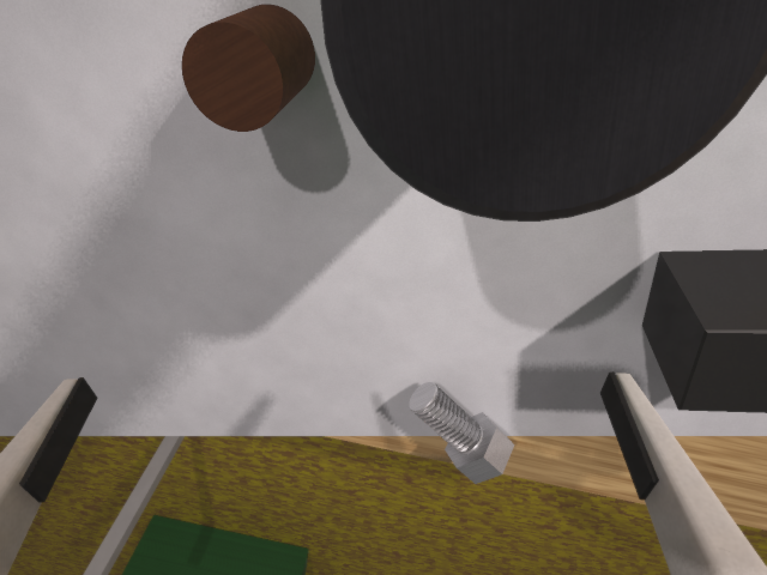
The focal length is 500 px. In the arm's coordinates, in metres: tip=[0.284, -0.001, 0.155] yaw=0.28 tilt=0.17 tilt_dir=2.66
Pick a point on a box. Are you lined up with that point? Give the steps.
Box: pixel (711, 328)
Going straight down, the gripper lands at: (407, 152)
Error right in the picture ≈ 0.113 m
Error up in the picture ≈ -0.042 m
Picture right, in the arm's axes = (cos(yaw), sin(yaw)) = (cos(0.28), sin(0.28)) = (0.961, 0.276)
Picture up, in the arm's axes = (-sin(yaw), cos(yaw)) = (-0.276, 0.961)
Move = error right · picture right + error up · picture up = 0.113 · (0.961, 0.276) + (-0.042) · (-0.276, 0.961) = (0.120, -0.009) m
New position = tip + move = (0.284, -0.001) + (0.120, -0.009) = (0.404, -0.010) m
Distance to move = √(0.120² + (-0.009)²) = 0.120 m
Lined up (within 0.02 m)? 0.120 ≥ 0.02, so no
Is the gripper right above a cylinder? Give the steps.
Cylinder: pixel (248, 66)
Going straight down, the gripper lands at: (407, 152)
Error right in the picture ≈ -0.045 m
Error up in the picture ≈ 0.042 m
Picture right, in the arm's axes = (cos(yaw), sin(yaw)) = (cos(0.28), sin(0.28)) = (0.961, 0.276)
Picture up, in the arm's axes = (-sin(yaw), cos(yaw)) = (-0.276, 0.961)
Move = error right · picture right + error up · picture up = -0.045 · (0.961, 0.276) + 0.042 · (-0.276, 0.961) = (-0.055, 0.028) m
New position = tip + move = (0.284, -0.001) + (-0.055, 0.028) = (0.229, 0.027) m
Distance to move = √((-0.055)² + 0.028²) = 0.062 m
Lined up (within 0.02 m)? 0.062 ≥ 0.02, so no
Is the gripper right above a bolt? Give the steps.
Bolt: pixel (464, 434)
Going straight down, the gripper lands at: (407, 152)
Error right in the picture ≈ 0.034 m
Error up in the picture ≈ -0.150 m
Picture right, in the arm's axes = (cos(yaw), sin(yaw)) = (cos(0.28), sin(0.28)) = (0.961, 0.276)
Picture up, in the arm's axes = (-sin(yaw), cos(yaw)) = (-0.276, 0.961)
Move = error right · picture right + error up · picture up = 0.034 · (0.961, 0.276) + (-0.150) · (-0.276, 0.961) = (0.074, -0.135) m
New position = tip + move = (0.284, -0.001) + (0.074, -0.135) = (0.358, -0.136) m
Distance to move = √(0.074² + (-0.135)²) = 0.154 m
Lined up (within 0.02 m)? 0.154 ≥ 0.02, so no
